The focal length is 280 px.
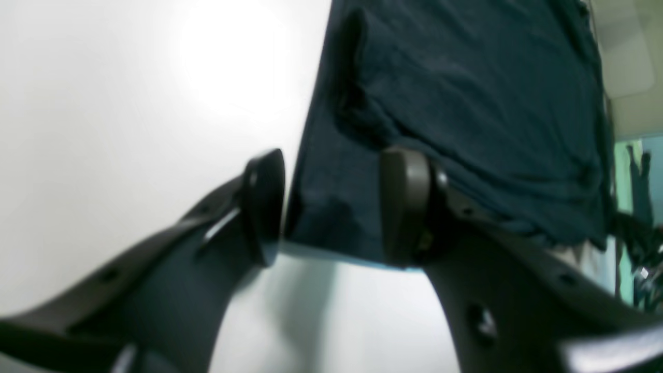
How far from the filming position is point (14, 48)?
72 millimetres
